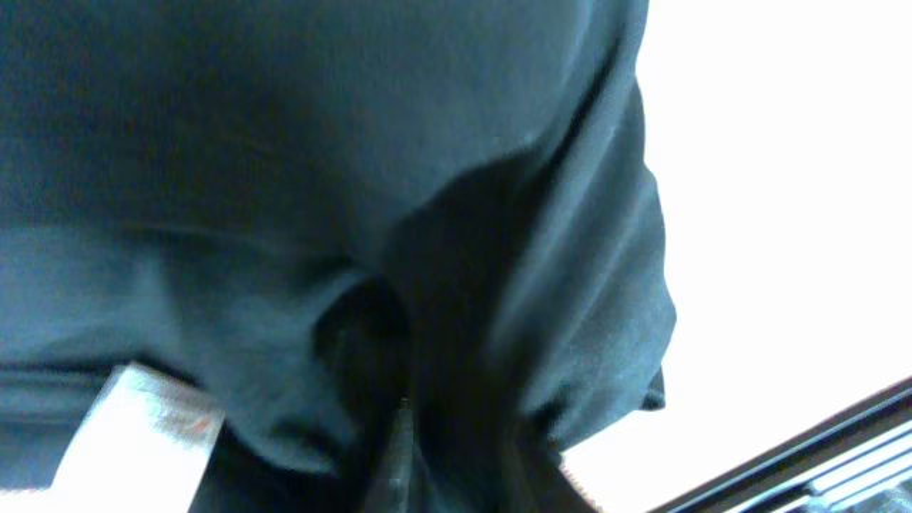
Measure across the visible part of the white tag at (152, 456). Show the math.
Physical size ~ 3.8 cm
Opposite edges: (82, 426), (200, 478)
Apparent size = sqrt((200 - 82)**2 + (478 - 426)**2) = 129 px
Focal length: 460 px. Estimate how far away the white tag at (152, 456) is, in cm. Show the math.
Depth = focal length * physical size / apparent size = 460 * 3.8 / 129 = 13.6 cm
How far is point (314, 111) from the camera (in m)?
0.12
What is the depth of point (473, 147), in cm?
13.2
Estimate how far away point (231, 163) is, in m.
0.13
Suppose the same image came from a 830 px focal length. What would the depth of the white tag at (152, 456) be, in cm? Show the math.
Depth = focal length * physical size / apparent size = 830 * 3.8 / 129 = 24.4 cm
